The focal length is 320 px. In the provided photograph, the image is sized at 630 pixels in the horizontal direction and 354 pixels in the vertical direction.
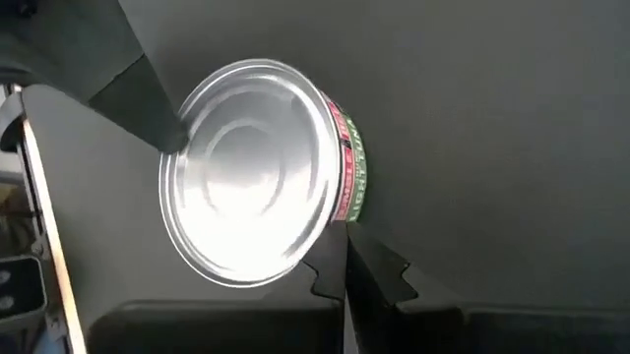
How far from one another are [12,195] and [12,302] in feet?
0.323

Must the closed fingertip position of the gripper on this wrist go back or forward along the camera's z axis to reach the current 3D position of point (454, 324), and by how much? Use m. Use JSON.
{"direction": "back", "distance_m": 0.070}

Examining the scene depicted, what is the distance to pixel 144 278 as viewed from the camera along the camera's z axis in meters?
0.193

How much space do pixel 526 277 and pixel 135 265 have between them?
0.205m

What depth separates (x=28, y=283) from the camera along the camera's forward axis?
0.219 metres

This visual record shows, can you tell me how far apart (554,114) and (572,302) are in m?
0.060

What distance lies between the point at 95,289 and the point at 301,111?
205 millimetres

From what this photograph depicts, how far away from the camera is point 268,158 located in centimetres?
11.6

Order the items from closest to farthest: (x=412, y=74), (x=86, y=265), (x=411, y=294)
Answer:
1. (x=411, y=294)
2. (x=412, y=74)
3. (x=86, y=265)

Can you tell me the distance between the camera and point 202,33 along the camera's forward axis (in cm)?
18.2

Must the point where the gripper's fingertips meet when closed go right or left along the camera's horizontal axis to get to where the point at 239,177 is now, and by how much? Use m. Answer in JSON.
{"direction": "left", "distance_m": 0.040}

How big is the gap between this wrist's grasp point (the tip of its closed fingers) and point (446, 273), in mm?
40

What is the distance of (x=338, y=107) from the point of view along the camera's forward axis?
117mm

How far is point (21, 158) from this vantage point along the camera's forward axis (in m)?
0.274

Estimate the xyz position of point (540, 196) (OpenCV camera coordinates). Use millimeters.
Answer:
(73, 6, 104)

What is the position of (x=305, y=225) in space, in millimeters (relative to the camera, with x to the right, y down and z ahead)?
(-4, 15, 105)

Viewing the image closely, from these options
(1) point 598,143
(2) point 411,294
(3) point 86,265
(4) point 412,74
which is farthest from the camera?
(3) point 86,265

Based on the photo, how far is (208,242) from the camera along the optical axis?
12.1 centimetres

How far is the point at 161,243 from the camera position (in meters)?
0.187

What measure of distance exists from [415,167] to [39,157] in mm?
302

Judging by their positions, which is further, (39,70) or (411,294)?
(39,70)

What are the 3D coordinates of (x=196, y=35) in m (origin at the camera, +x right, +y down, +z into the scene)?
(-0.070, -0.082, 0.184)

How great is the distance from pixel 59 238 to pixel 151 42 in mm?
163

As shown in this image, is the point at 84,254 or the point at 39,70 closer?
the point at 39,70

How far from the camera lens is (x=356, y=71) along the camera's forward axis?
137mm

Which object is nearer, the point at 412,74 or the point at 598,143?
the point at 598,143

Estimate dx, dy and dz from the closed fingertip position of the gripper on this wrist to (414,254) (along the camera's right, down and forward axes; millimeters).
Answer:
(26, 10, 12)
